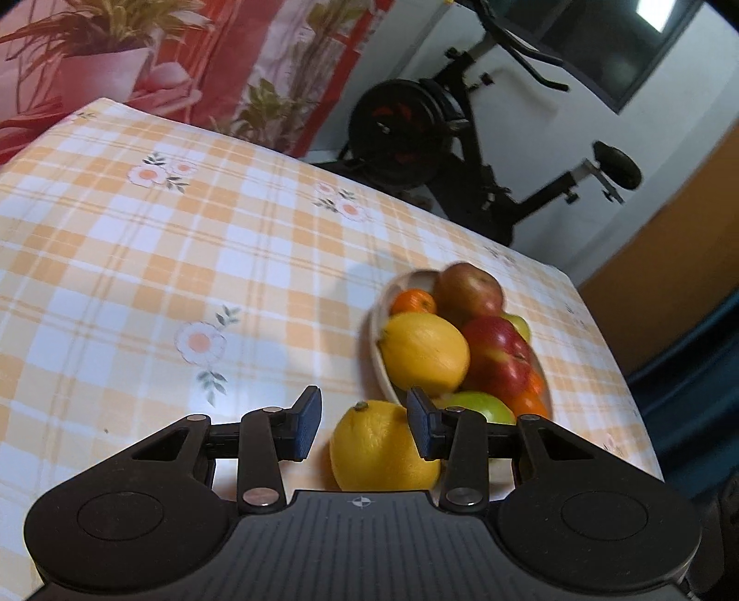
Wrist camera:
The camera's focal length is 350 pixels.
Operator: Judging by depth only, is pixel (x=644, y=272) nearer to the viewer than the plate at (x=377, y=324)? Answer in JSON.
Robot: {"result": false}
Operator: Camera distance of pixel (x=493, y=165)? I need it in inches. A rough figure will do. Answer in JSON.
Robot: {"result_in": 52}
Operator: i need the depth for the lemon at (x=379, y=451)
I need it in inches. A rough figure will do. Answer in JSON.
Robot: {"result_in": 6}
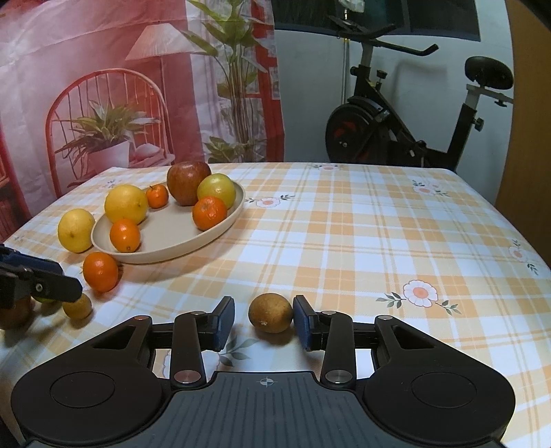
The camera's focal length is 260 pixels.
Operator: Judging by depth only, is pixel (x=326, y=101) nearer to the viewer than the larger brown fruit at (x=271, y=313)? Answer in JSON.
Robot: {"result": false}
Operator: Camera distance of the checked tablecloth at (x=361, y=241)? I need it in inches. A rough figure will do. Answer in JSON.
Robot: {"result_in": 10}
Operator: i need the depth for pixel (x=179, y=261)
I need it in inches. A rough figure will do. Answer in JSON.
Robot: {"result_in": 10}
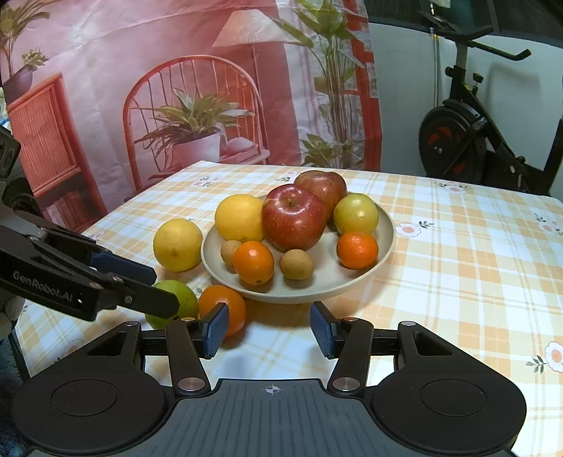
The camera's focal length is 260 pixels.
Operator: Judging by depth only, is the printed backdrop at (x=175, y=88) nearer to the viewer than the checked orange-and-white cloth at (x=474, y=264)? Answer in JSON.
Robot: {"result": false}
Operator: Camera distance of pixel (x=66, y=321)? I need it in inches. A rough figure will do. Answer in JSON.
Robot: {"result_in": 9}
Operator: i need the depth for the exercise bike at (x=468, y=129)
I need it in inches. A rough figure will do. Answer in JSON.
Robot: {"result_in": 33}
